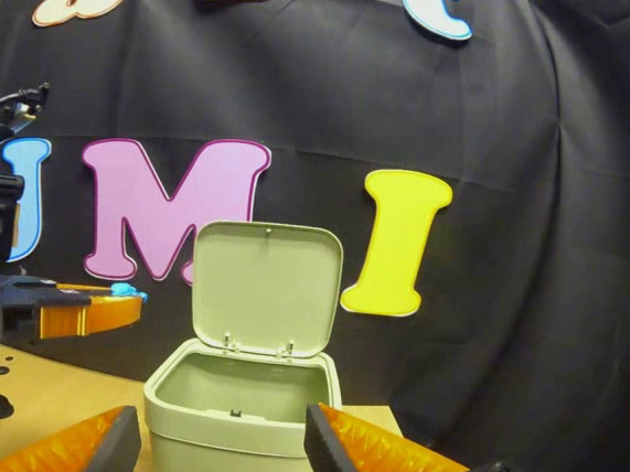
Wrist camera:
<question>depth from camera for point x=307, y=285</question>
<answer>Maybe 440 millimeters.</answer>
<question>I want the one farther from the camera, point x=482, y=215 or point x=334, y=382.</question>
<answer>Point x=482, y=215.</answer>
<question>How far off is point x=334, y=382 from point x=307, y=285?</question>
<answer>Just about 141 millimeters.</answer>
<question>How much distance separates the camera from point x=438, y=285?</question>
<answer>Close to 641 millimeters.</answer>
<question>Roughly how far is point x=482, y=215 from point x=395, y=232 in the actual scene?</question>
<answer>Around 186 millimeters, point to point.</answer>
